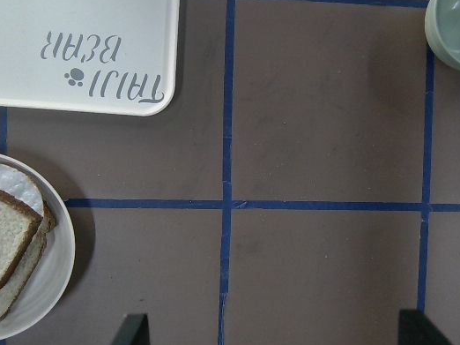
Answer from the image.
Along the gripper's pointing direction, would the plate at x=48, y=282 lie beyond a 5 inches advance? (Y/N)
Y.
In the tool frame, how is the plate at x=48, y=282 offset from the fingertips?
Left by 8.8 inches; down by 3.7 inches; forward by 10.9 inches.
